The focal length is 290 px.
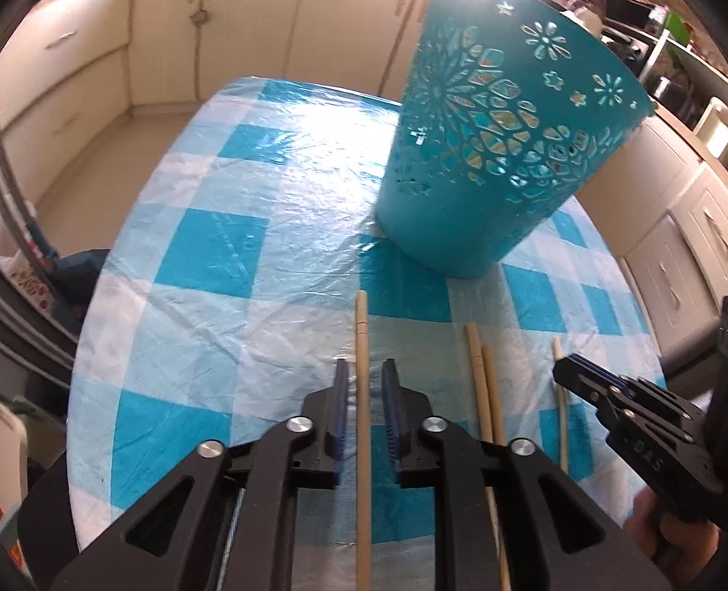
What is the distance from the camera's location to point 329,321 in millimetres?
143

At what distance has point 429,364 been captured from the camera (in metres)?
0.145

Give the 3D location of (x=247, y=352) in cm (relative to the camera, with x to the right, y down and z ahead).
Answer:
(-5.3, 2.6, 12.2)

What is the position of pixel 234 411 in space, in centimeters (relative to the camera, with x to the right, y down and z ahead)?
(-5.5, 4.9, 10.7)

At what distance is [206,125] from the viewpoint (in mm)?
199

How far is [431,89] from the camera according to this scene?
0.339ft

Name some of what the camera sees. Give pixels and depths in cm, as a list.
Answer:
- wrinkled checked tablecloth (231, 252): 14.6 cm

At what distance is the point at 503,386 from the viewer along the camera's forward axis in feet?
0.489

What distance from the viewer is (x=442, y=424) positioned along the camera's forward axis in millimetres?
77

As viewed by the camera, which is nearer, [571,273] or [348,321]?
[348,321]

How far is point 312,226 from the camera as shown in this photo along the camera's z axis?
0.564 ft

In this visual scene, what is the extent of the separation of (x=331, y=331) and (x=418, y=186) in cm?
8.6

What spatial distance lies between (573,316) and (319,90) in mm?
347

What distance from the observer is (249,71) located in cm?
78.7

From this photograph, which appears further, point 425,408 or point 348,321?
point 348,321

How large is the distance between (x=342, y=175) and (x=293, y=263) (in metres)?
0.090

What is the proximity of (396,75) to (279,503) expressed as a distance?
1158 millimetres

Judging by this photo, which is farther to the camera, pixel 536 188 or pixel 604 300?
pixel 604 300
